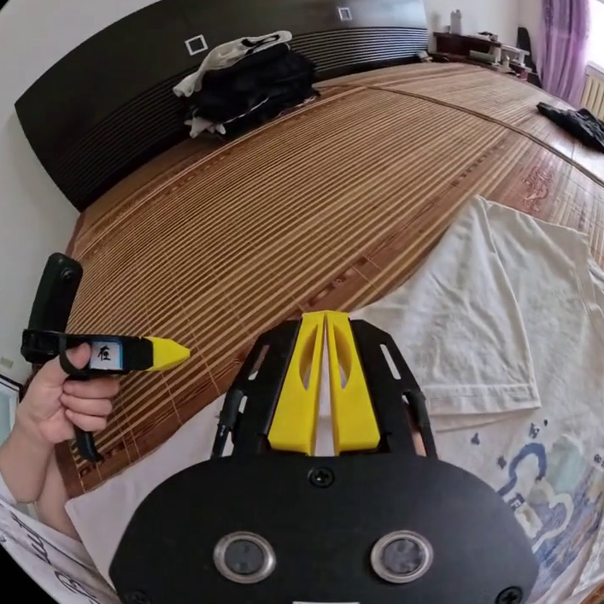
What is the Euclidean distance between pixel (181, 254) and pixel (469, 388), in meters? about 0.430 m
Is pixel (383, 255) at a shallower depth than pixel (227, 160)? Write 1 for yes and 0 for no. 1
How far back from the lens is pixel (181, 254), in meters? about 0.371 m
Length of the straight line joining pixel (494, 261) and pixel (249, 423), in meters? about 0.295 m
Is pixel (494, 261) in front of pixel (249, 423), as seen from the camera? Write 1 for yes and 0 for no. 0
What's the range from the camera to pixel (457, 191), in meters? about 0.294 m
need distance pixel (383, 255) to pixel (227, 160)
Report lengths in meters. about 0.453 m
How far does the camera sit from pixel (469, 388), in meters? about 0.176 m
